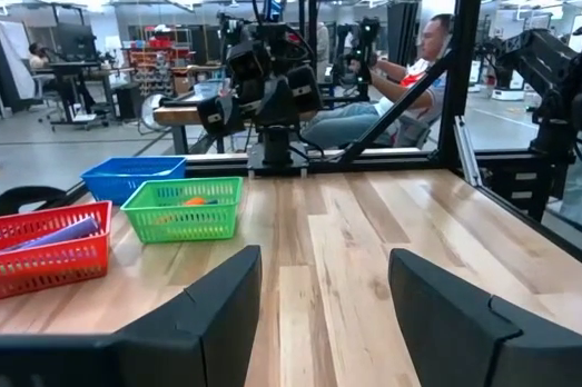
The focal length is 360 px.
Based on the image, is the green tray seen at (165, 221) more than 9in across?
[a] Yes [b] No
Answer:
[b] No
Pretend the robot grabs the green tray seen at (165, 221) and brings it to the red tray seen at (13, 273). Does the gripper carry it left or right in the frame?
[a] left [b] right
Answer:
[a] left
